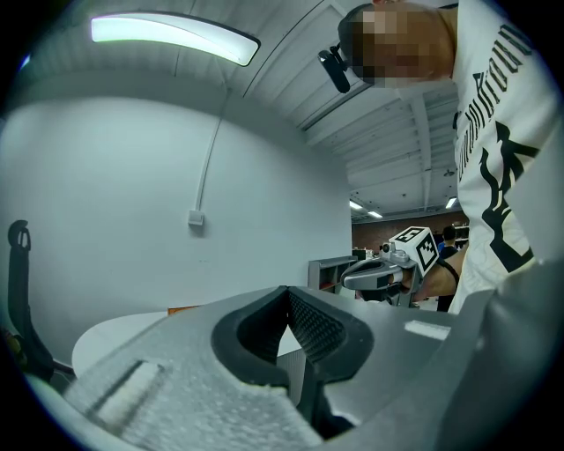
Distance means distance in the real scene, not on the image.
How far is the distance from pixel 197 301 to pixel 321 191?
1.610 m

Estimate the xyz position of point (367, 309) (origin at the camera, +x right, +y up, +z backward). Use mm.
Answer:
(48, -50, -62)

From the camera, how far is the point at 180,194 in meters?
0.715

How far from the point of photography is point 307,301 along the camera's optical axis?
0.278ft

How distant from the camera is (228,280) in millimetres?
847

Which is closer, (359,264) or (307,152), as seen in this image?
(359,264)

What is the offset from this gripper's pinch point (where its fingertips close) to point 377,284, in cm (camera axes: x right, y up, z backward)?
(15.5, -5.2, -8.2)

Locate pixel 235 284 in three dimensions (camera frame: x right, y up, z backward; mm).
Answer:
(-341, -431, -872)

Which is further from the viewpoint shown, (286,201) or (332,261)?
(332,261)

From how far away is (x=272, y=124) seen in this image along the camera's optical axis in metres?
1.218

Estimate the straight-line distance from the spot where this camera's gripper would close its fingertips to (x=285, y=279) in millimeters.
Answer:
1113

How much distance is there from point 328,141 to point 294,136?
1.989ft

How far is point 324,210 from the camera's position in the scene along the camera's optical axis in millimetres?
1570

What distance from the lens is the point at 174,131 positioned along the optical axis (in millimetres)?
681

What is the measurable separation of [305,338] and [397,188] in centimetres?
434.0

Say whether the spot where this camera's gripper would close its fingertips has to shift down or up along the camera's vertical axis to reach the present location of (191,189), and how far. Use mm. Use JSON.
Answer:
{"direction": "up", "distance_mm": 278}

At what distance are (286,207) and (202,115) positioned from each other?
3.548 feet

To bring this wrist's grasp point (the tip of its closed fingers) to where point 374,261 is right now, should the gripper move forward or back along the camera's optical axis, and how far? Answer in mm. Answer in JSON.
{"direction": "forward", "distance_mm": 133}

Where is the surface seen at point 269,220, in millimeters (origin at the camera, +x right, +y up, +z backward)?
(-119, 27, -1093)

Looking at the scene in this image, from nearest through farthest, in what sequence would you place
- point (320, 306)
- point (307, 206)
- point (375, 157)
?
point (320, 306) < point (307, 206) < point (375, 157)

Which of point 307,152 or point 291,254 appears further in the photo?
point 307,152

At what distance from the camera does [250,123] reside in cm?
106.0

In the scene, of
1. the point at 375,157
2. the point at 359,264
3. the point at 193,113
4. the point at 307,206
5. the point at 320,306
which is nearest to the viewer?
the point at 320,306

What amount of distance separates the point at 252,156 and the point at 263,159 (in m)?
0.103

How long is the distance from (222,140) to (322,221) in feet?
4.224

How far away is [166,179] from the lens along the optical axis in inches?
26.05

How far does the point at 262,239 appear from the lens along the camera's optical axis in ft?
3.406
